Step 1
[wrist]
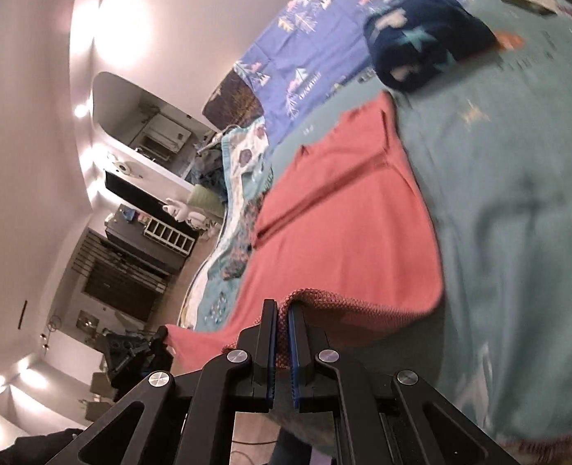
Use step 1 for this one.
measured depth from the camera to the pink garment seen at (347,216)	31.1 centimetres
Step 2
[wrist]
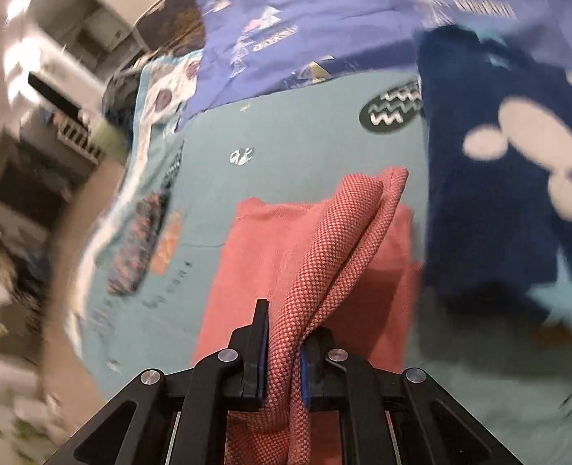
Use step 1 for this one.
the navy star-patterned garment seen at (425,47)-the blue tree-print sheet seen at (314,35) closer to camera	the navy star-patterned garment
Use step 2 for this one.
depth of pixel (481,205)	11.7 centimetres
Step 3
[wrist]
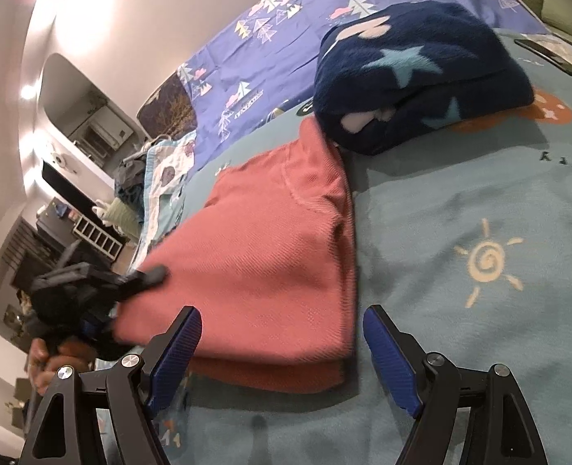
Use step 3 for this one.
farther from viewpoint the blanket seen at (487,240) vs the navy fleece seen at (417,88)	the navy fleece
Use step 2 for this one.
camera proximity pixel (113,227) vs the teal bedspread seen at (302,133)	the teal bedspread seen at (302,133)
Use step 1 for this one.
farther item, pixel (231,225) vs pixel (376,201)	pixel (231,225)
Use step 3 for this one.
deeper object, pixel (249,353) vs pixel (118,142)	pixel (118,142)
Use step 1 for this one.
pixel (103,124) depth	267.1 centimetres
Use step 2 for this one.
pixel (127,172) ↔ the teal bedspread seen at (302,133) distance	95.5 centimetres
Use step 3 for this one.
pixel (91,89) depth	263.0 centimetres
